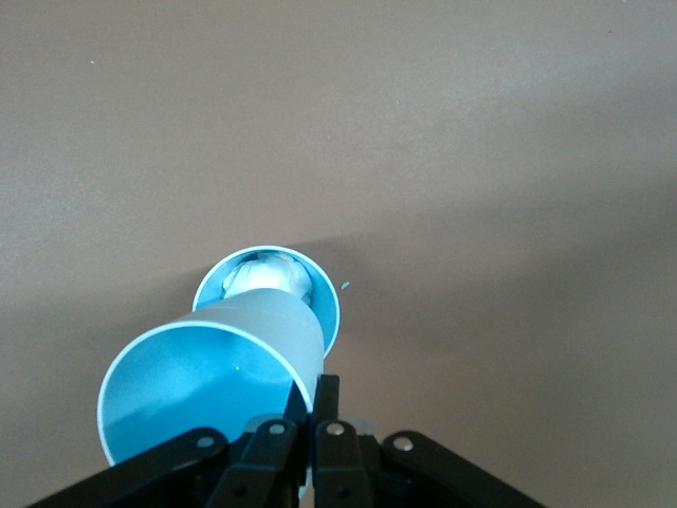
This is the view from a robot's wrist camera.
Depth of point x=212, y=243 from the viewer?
28cm.
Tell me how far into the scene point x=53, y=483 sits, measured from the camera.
29cm.
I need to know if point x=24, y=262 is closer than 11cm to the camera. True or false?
False.
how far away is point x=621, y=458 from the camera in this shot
36cm.
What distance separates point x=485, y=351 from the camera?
33cm.
